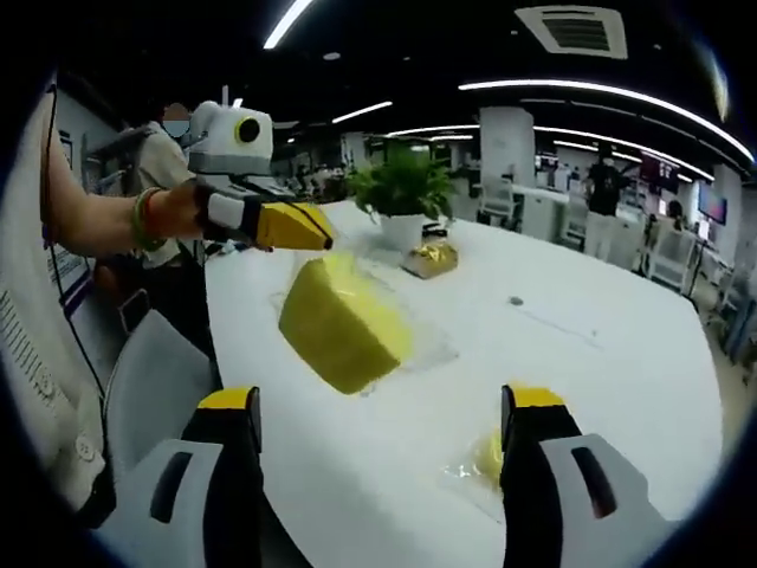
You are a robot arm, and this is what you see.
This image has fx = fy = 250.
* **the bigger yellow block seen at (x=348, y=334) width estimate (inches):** 3.2
